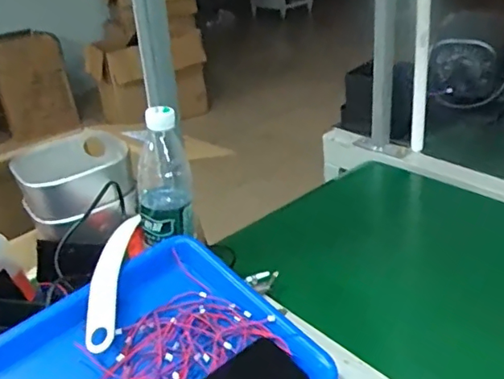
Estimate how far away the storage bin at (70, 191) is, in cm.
72.1
